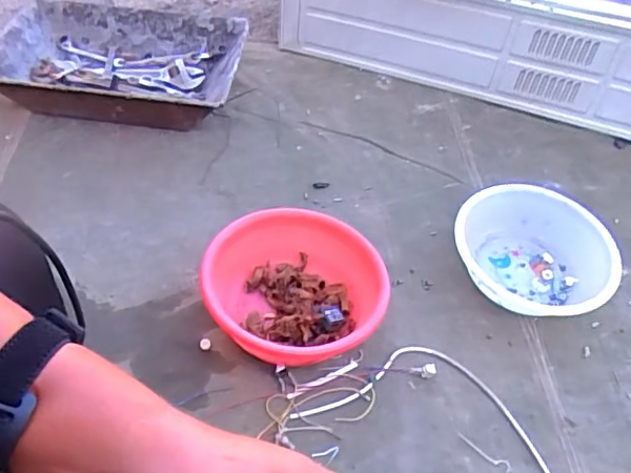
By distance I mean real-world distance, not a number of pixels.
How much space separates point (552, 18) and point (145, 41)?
0.862m

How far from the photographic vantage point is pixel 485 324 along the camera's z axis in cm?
90.7

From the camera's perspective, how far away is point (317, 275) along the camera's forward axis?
92.4 cm

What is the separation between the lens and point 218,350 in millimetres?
850

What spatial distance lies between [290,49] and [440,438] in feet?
3.027

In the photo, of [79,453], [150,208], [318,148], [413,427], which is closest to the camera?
[79,453]

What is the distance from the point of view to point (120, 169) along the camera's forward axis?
44.59 inches

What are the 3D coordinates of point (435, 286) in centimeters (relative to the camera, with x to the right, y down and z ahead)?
(19.1, 8.0, 94.8)

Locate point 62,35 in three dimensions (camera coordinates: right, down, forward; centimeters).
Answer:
(-58.0, -46.2, 132.4)

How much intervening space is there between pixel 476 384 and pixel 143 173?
2.308 ft

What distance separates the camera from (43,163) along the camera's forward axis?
1.146 meters

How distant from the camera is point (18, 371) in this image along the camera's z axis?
0.271 metres

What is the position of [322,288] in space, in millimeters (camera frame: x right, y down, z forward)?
(10, 80, 911)

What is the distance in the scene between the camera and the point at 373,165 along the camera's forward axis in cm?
112.3

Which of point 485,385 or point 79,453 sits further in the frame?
point 485,385

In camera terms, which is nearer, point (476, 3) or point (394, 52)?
point (476, 3)

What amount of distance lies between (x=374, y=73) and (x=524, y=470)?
83.8cm

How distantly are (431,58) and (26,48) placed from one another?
0.877 metres

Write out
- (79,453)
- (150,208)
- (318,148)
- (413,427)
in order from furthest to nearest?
(318,148) → (150,208) → (413,427) → (79,453)

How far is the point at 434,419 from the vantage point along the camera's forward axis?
31.58 inches

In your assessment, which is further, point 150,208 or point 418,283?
point 150,208

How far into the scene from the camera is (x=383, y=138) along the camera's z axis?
3.807 ft

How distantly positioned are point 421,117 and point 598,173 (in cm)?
34.6
